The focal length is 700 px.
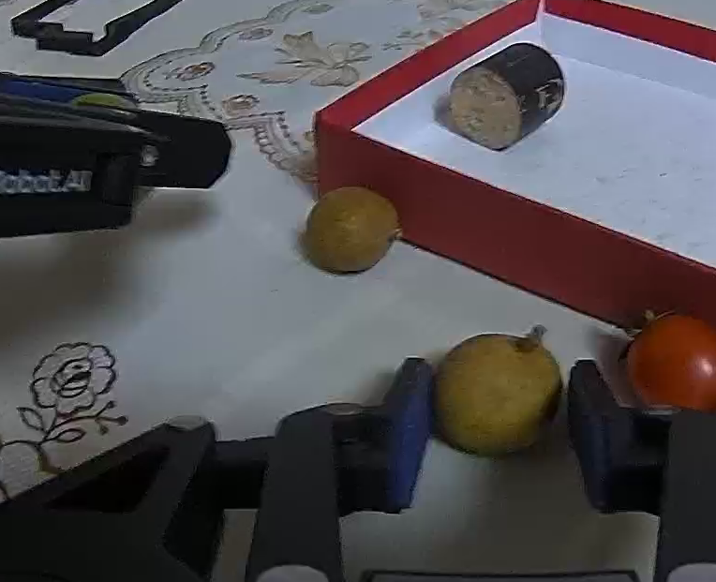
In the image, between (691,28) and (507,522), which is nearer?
(507,522)

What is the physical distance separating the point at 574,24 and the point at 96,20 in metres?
0.290

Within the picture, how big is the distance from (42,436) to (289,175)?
0.439ft

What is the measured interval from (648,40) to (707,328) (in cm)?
20.9

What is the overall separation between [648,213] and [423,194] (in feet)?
0.287

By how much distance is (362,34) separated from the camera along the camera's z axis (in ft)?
1.201

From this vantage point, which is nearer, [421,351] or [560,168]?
[421,351]

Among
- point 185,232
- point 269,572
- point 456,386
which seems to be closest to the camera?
point 269,572

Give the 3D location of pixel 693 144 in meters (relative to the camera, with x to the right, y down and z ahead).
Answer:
(0.142, -0.061, 0.269)

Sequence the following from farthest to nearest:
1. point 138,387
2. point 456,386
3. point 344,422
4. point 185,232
point 185,232 → point 138,387 → point 456,386 → point 344,422

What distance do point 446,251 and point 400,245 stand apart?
17 mm

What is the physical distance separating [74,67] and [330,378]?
0.263m

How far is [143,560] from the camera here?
0.210 feet

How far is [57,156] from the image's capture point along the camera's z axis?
112 millimetres

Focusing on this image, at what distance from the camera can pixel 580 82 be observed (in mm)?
316

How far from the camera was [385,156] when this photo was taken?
21.1 centimetres

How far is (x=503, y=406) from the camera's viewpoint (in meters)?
0.140

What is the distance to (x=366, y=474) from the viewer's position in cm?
9.7

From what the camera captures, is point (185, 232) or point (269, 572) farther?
point (185, 232)

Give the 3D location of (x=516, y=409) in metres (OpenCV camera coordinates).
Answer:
(0.032, 0.025, 0.140)

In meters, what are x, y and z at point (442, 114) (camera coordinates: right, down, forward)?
(0.035, -0.074, 0.287)

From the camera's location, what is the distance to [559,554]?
0.465 feet

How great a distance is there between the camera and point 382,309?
204 millimetres
